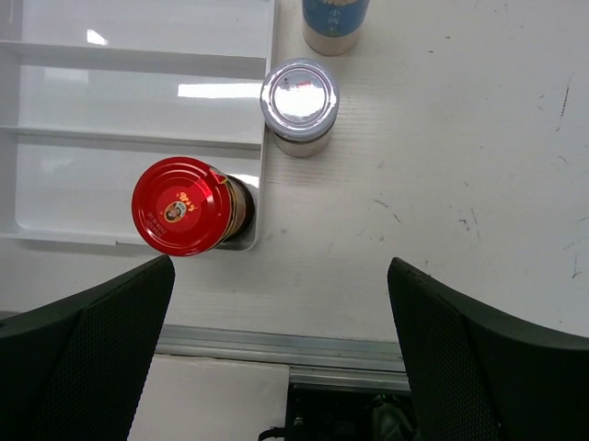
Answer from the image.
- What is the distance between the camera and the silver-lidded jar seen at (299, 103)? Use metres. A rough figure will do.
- 0.27 metres.
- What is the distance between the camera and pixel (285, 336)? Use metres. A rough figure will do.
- 0.37 metres.
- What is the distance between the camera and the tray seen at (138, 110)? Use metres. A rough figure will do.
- 0.37 metres.
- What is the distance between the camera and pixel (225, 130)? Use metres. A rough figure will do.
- 0.36 metres.
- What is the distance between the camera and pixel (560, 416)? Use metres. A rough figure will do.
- 0.06 metres.
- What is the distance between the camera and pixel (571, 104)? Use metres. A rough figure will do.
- 0.35 metres.
